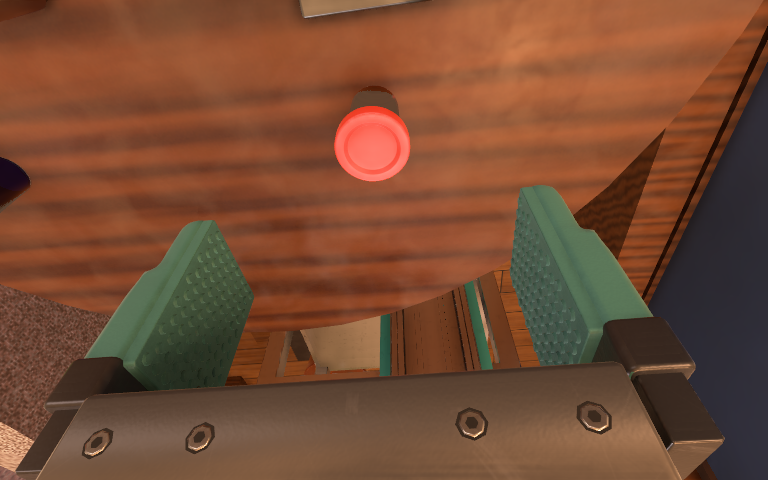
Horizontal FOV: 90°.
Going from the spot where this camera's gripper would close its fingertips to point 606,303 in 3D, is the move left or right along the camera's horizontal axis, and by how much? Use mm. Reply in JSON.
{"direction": "right", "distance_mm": 50}

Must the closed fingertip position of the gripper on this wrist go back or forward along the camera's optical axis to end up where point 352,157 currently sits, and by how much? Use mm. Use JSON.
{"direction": "forward", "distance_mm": 79}

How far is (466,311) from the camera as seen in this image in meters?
0.809

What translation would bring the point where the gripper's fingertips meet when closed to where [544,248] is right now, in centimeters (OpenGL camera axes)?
(4.5, 0.1, 3.4)

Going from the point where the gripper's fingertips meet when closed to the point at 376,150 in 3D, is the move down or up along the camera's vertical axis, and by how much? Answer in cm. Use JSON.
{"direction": "up", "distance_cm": 5.1}

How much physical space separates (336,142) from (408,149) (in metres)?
0.038

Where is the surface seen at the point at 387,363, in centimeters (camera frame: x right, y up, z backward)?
(0.7, -24.8, -77.6)

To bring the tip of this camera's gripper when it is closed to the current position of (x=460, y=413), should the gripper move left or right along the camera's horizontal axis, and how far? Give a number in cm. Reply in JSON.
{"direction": "right", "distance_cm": 1.6}

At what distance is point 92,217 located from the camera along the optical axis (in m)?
0.306

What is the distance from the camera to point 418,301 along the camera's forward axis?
0.370m

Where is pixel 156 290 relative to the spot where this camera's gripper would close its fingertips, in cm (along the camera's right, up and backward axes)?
(-5.4, -1.0, 3.2)

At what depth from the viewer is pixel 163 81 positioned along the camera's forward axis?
0.237 m

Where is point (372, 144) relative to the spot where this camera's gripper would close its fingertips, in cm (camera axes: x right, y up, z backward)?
(-0.2, 5.3, -7.3)

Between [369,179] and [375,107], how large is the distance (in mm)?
39

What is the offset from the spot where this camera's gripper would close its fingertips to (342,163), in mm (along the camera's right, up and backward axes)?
(-18, 44, -79)

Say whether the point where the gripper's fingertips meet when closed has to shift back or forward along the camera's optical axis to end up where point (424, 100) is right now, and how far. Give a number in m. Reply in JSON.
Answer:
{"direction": "forward", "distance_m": 0.112}

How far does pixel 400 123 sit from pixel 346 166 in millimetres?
38

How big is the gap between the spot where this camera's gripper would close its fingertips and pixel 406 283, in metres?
0.227

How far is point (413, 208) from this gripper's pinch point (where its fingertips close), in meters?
0.171

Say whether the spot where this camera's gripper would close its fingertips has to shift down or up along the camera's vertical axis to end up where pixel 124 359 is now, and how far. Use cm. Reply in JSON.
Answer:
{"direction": "down", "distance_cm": 2.4}
